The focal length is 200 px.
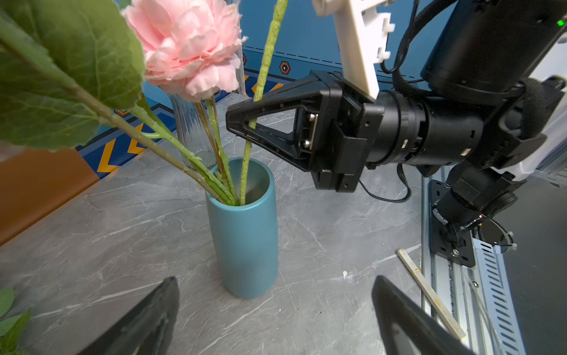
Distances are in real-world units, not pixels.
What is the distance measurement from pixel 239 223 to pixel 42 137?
138 mm

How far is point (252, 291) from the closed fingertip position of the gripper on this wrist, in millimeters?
240

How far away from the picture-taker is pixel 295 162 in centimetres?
17.0

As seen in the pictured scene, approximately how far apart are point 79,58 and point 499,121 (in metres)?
0.269

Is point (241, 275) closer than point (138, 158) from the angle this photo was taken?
Yes

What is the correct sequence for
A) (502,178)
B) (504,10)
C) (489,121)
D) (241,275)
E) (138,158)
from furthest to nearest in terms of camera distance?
(138,158), (502,178), (241,275), (489,121), (504,10)

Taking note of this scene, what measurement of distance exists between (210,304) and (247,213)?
0.739 feet

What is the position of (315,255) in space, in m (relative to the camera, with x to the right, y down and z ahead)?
(0.075, 0.145, 0.376)

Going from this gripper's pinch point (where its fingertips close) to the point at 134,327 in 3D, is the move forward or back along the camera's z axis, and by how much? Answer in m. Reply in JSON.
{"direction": "back", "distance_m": 0.028}

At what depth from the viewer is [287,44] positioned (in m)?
0.691

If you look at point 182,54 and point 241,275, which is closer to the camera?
point 182,54

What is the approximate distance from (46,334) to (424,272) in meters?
0.615

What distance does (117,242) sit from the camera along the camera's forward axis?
1.268ft

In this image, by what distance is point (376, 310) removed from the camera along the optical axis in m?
0.092

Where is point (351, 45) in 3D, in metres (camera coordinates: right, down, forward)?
(0.050, -0.079, 0.131)

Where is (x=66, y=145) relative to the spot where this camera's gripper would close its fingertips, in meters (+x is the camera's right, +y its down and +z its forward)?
(-0.099, -0.064, 0.000)

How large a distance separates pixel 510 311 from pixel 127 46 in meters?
0.566

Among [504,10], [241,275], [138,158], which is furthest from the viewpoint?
[138,158]

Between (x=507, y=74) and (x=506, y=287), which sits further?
(x=506, y=287)

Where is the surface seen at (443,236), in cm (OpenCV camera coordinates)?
(33.7, 11.7, 39.9)

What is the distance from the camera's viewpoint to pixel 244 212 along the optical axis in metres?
0.184

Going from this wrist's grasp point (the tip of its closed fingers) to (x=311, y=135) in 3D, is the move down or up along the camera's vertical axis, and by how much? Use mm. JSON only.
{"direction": "up", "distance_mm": 79}

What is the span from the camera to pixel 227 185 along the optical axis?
0.212 meters

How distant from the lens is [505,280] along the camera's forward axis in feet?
1.161

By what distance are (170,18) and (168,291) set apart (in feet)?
0.419

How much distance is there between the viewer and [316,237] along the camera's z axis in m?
0.400

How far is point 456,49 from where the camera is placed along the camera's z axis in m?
0.133
